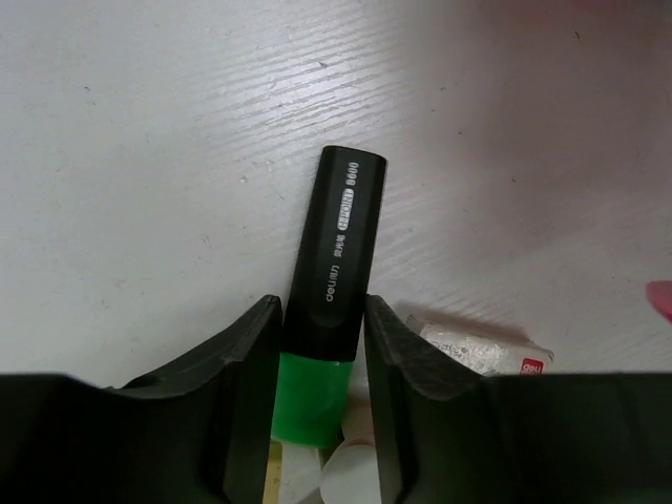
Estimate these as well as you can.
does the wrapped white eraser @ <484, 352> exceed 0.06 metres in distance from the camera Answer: Yes
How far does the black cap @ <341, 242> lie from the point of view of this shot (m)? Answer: 0.141 metres
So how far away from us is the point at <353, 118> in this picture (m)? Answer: 0.150 metres
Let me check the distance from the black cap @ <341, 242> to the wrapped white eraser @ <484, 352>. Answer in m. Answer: 0.066 metres
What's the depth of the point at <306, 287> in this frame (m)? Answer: 0.140 metres
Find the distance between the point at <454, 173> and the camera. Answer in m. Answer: 0.157 metres
